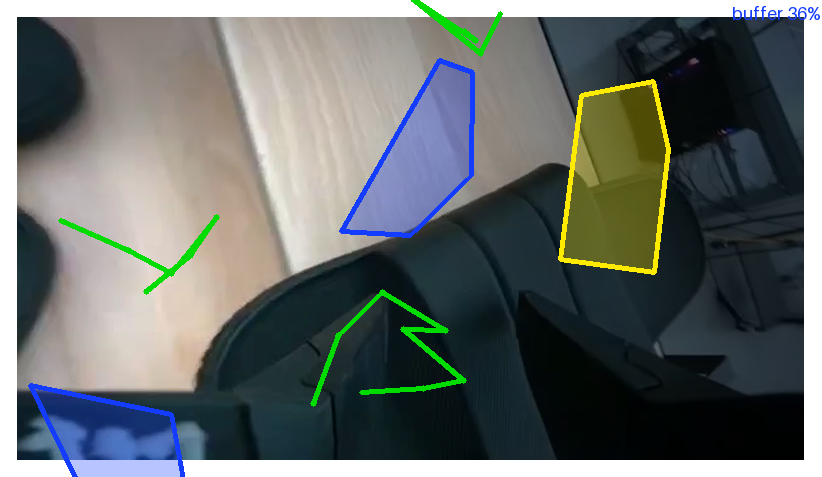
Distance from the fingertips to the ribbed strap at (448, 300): 3 mm.
